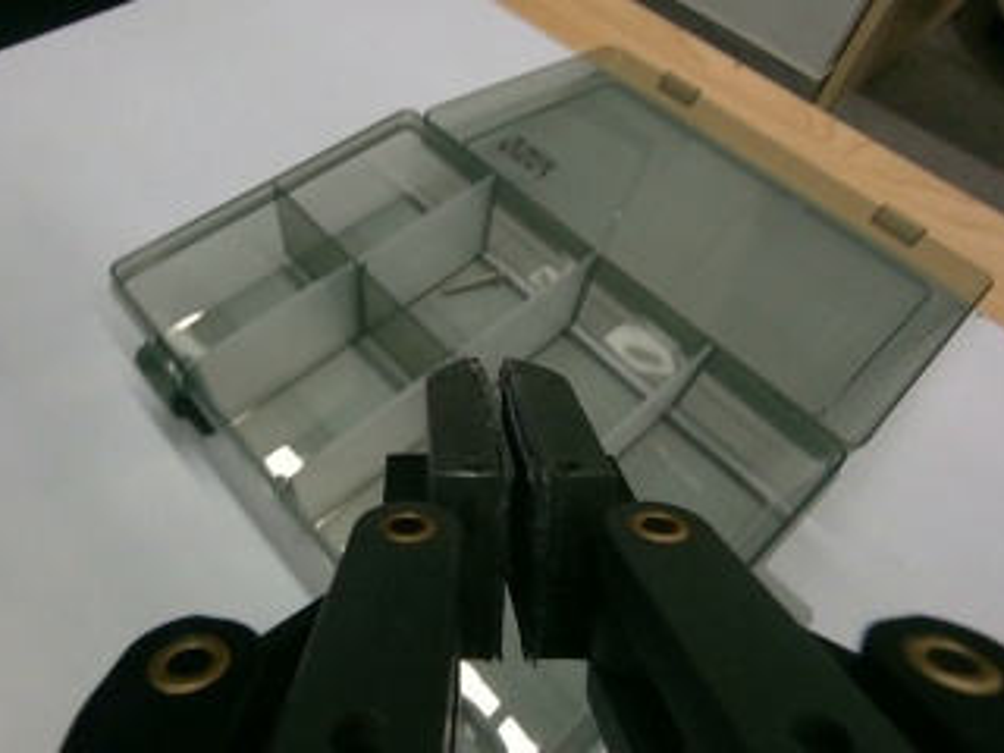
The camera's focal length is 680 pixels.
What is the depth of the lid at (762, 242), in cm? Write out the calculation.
Actual span ≈ 20.0 cm
Endpoints: (537, 73), (923, 363)
Span in pixels = sqrt((923 - 537)^2 + (363 - 73)^2) = 483 px
Depth = focal length * actual span / span in pixels = 680 * 20.0 / 483 = 28.2 cm
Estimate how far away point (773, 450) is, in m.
0.21
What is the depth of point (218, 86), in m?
0.33
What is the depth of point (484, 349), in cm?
21.6
